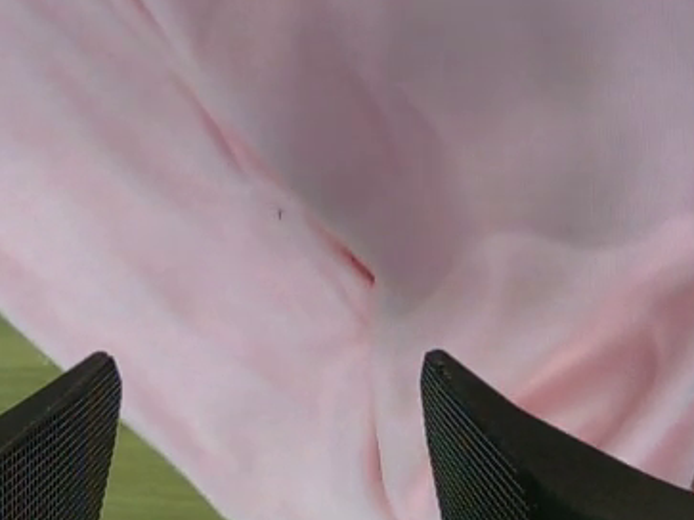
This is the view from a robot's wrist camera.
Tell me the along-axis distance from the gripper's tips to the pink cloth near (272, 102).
5.2 centimeters
